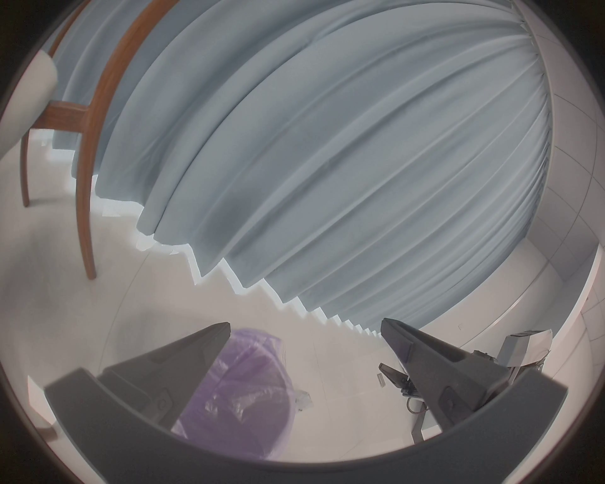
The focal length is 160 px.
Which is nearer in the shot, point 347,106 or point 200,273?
point 347,106

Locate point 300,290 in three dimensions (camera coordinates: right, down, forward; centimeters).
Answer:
(-1.1, 20.8, 70.1)

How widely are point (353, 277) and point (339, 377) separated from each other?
0.562m

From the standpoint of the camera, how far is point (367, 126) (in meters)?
0.405

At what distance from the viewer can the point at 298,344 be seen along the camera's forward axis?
67.7 cm

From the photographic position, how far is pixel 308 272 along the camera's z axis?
2.220ft

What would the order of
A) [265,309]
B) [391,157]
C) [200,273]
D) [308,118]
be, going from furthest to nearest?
[265,309] > [200,273] > [391,157] > [308,118]

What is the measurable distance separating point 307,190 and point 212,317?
20.04 inches

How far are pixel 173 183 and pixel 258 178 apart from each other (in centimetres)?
21.7

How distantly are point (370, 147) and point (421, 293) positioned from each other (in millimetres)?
1221

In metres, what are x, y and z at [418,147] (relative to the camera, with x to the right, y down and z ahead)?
(0.346, -0.288, 0.382)

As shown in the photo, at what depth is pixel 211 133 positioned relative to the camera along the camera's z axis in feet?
0.921

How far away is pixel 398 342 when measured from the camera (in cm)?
7.0

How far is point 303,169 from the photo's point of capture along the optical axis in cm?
35.6

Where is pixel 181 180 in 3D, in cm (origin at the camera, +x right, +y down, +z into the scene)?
(-29.8, -15.3, 32.6)

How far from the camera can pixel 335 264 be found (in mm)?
638

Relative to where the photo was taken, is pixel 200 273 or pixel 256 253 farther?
pixel 256 253

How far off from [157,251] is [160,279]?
0.101 meters

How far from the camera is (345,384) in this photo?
0.695m

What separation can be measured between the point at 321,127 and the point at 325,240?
1.324 feet

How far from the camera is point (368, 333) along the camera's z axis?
141.0cm

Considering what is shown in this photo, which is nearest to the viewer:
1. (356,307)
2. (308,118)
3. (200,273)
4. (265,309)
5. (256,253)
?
(308,118)
